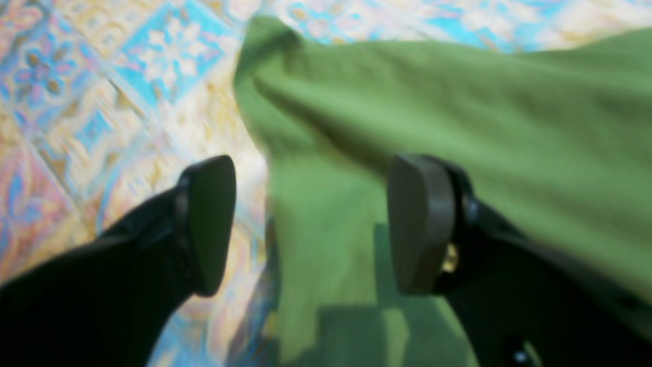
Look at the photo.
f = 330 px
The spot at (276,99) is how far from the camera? approx. 23.7 cm
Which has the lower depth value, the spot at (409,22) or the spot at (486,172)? the spot at (486,172)
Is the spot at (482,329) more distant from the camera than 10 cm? no
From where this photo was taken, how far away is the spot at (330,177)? approx. 21.3 cm
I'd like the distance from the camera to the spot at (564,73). approx. 19.6 cm
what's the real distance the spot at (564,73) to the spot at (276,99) approx. 18.0 cm
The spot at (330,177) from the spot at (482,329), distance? approx. 14.6 cm
